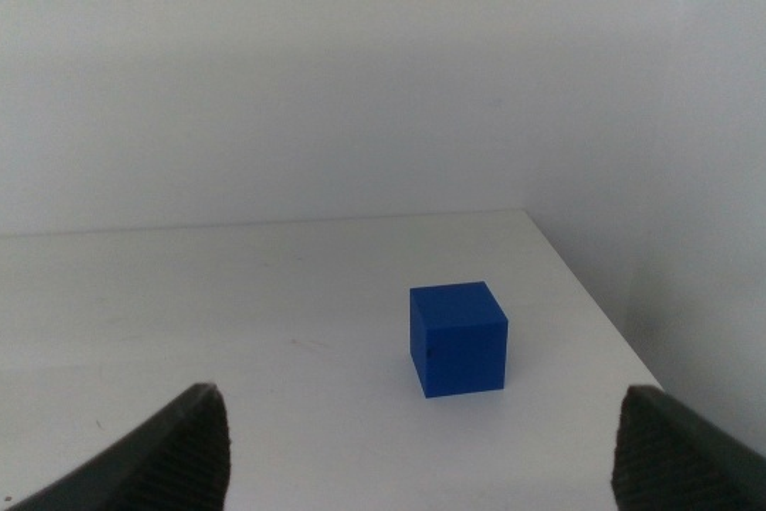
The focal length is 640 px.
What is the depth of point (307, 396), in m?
0.40
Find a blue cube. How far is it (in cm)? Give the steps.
Position in the image: (456, 338)
Endpoints: (454, 284), (464, 394)
Size in the image = √((464 - 454)² + (394 - 284)²) = 110 px
Real size ≈ 7.0 cm
Depth = focal length × real size / size in the image = 640 × 7.0 / 110 = 40.7 cm
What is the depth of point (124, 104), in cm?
59.4
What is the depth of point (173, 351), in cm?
45.0
